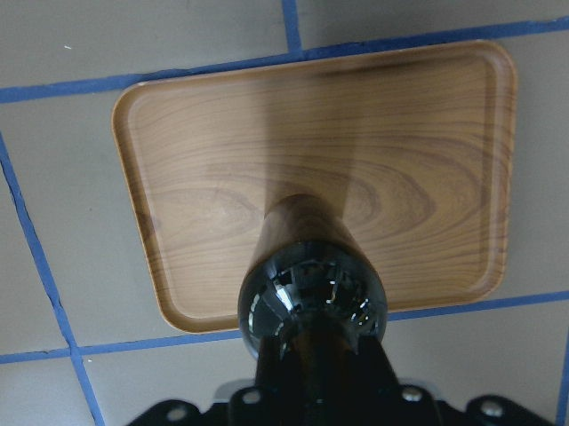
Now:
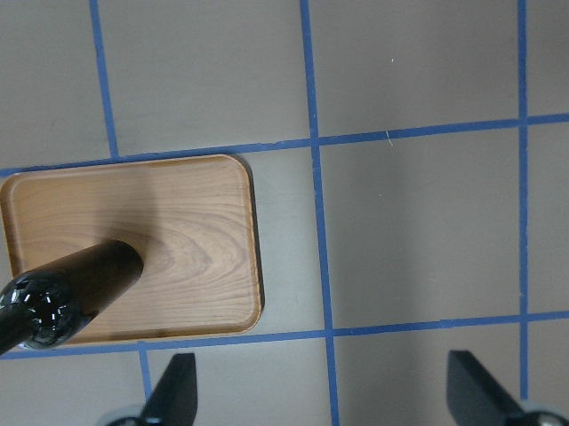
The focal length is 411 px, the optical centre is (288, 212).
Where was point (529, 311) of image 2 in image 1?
out of view
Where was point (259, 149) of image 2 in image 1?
[528, 31]
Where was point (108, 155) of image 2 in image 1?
[285, 49]
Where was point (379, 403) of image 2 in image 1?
out of view
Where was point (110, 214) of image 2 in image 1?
[288, 144]
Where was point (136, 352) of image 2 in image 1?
hidden
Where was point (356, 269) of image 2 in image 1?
out of view
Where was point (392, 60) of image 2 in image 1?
out of view
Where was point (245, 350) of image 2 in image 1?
[466, 320]
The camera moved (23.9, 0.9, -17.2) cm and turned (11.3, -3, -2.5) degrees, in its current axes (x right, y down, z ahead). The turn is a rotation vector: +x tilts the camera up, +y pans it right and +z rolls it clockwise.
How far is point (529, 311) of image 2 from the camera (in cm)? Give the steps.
Same point in image 1: out of view, so can't triangulate
Depth: about 50.9 cm
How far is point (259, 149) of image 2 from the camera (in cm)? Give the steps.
Same point in image 1: (528, 31)
Lens distortion: small
Corrected for the turn = (528, 31) rotated by (-11.3, 3, 2.5) degrees = (547, 127)
Disparity in x = 547 - 259 = 288 px
Pixels from centre = 547 - 288 = 259 px
Depth = (focal length * move right - pixels from centre * move ahead) / disparity = (411 * 23.9 - 259 * (-17.2)) / 288 = (9822.9 - (-4454.8)) / 288 = 14277.7 / 288 = 49.6 cm
